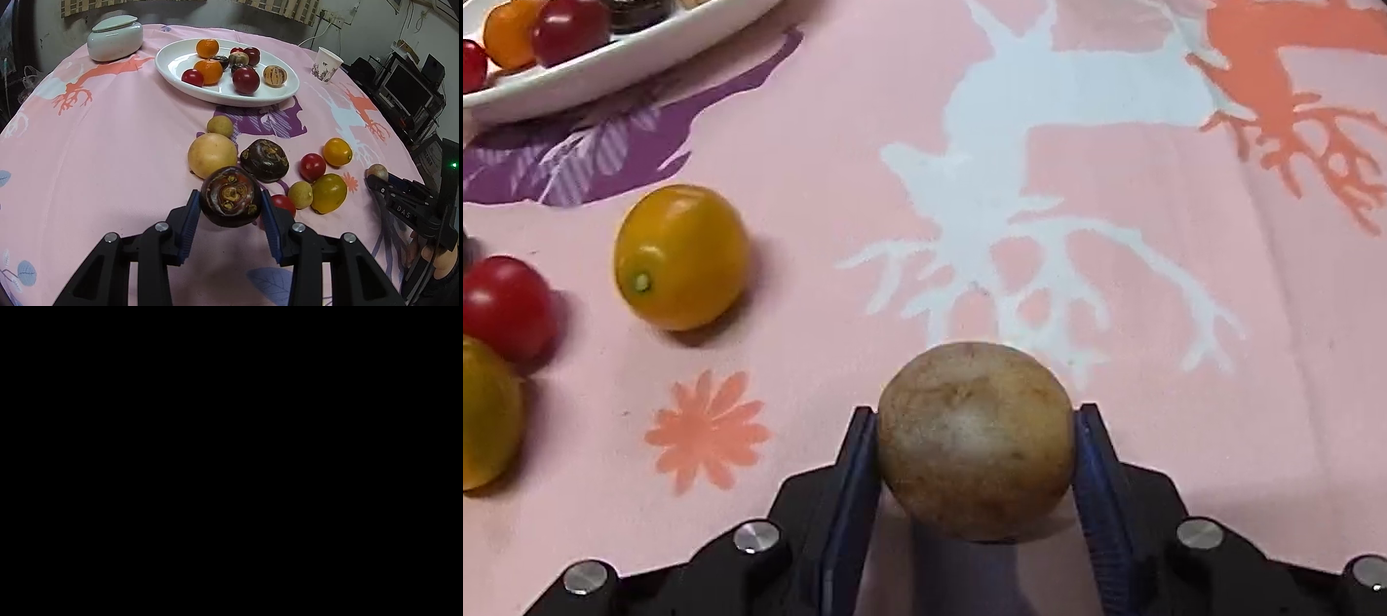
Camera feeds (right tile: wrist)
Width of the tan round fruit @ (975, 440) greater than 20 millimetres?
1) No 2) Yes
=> 2
